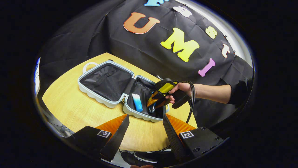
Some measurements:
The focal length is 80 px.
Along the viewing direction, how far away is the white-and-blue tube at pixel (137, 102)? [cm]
36.5
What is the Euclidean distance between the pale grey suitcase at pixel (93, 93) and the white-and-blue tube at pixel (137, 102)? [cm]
21.9
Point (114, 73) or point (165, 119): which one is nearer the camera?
point (165, 119)
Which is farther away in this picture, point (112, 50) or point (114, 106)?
point (112, 50)
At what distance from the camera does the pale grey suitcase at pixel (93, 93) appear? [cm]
24.5
